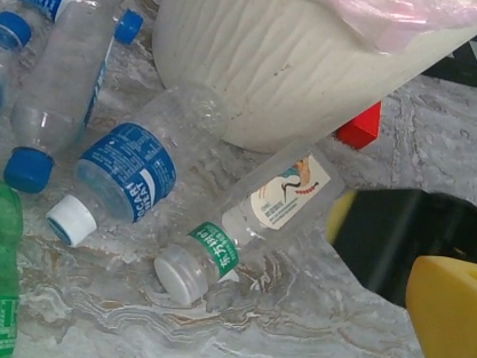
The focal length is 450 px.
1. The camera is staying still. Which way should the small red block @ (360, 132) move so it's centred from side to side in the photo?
Left.
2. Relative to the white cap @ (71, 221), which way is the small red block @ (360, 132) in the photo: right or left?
Right.
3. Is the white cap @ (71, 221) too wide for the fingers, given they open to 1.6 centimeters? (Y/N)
Y.
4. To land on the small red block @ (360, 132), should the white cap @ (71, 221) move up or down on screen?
Up.
